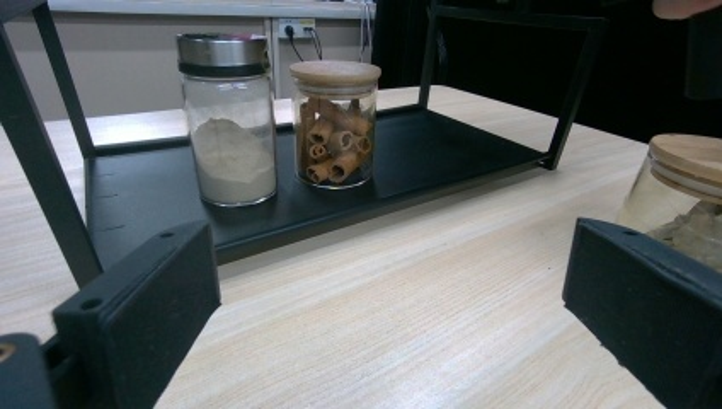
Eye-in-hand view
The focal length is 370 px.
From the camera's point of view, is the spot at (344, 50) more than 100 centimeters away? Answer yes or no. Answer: Yes.
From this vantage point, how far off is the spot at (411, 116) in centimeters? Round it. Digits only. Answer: 54
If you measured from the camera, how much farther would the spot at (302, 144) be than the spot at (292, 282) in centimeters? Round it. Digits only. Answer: 9
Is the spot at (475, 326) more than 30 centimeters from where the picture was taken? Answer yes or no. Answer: No.
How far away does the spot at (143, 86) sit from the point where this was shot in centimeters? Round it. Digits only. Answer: 155
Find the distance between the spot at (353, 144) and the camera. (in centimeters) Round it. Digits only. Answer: 31
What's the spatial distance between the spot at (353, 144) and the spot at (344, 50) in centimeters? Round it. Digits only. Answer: 174
